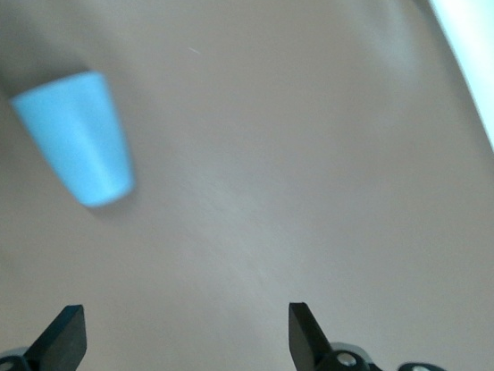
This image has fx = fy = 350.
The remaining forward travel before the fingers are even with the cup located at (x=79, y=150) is 163 mm.
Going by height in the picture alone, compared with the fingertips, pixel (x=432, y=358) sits lower.
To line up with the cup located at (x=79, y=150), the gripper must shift left.
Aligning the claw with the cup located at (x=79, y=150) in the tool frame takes 108 mm to the left and 71 mm up.
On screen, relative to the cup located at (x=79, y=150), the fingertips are lower.
